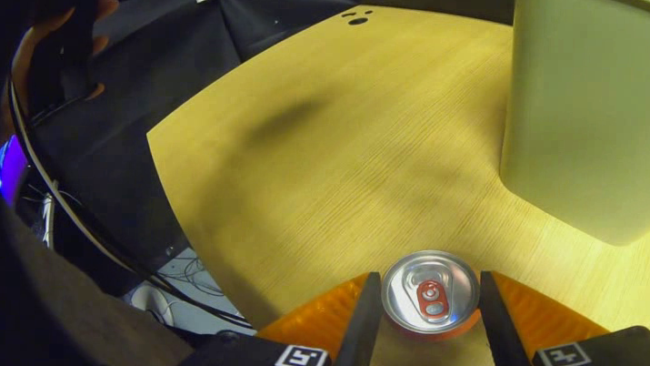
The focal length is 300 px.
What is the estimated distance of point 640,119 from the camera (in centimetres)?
8.4

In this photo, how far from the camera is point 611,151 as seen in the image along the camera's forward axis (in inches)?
4.55

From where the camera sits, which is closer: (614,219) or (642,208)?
(642,208)

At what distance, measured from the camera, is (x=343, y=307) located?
0.394 feet

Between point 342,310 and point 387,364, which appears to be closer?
point 342,310

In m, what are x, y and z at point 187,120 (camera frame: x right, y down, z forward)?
(-0.303, -0.132, 0.557)

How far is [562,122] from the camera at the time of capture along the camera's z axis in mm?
139

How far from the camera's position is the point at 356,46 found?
21.09 inches

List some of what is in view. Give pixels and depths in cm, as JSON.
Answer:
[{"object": "small pop can", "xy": [430, 294], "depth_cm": 12.9}, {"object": "light wooden desktop", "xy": [355, 147], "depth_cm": 35.1}]

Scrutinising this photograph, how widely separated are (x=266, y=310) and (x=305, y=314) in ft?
0.552

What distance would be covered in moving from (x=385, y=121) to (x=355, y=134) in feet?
0.142

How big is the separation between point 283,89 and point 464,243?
1.366ft

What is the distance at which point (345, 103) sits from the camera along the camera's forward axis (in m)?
0.417

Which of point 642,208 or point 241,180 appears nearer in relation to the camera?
point 642,208

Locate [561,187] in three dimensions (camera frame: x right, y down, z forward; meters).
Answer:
(0.186, 0.008, 0.178)

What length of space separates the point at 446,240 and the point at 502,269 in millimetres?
58

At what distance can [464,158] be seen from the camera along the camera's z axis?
286mm

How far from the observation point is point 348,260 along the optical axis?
0.262 m
